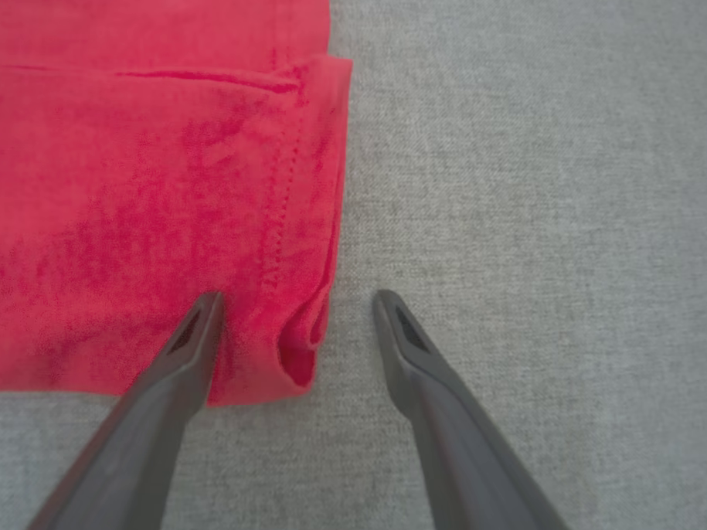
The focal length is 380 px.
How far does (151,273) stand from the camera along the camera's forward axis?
9.7 centimetres

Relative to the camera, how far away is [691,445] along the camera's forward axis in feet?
0.381

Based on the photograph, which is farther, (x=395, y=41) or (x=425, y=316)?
(x=395, y=41)

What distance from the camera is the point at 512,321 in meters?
0.112

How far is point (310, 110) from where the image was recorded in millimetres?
112

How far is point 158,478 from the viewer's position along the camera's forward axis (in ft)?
0.202

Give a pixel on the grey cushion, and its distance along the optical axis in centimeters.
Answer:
[589,215], 12.5 centimeters

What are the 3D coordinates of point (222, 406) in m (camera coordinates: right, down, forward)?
(-0.034, 0.037, 0.093)

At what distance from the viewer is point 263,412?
0.308 feet

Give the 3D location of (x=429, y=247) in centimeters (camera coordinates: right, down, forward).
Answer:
(2.2, -0.5, 11.2)

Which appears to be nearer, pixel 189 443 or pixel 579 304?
pixel 189 443

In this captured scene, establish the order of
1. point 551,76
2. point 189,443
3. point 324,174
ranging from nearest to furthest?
point 189,443, point 324,174, point 551,76

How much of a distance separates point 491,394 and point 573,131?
0.295ft

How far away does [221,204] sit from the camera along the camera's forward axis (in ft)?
0.341

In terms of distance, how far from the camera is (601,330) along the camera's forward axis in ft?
0.384

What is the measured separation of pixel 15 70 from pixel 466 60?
0.458ft

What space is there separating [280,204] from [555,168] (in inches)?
3.46

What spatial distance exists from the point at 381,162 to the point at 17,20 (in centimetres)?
12.1
